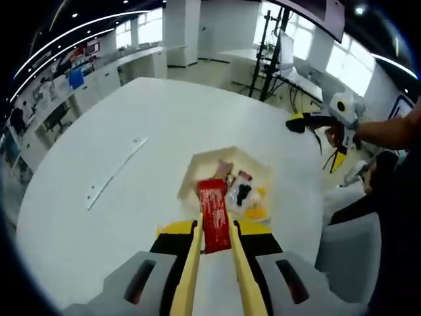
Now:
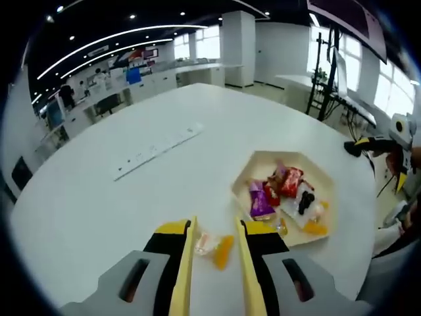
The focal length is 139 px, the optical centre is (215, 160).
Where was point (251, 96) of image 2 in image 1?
[194, 85]
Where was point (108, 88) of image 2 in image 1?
[53, 98]
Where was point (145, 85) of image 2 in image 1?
[88, 87]
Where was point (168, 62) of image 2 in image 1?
[109, 54]
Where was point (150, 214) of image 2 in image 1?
[127, 229]
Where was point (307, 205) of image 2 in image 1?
[244, 196]
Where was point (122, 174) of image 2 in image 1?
[92, 202]
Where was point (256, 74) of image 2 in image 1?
[200, 52]
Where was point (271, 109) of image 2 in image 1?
[210, 98]
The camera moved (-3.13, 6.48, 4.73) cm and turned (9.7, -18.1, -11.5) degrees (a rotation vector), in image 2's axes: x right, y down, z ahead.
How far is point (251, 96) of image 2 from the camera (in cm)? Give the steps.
Same point in image 1: (194, 85)
Lens distortion: too large to triangulate
Depth: about 68.0 cm
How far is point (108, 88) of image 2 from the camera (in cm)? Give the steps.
Same point in image 1: (53, 98)
Lens distortion: too large to triangulate
Depth: about 142.6 cm
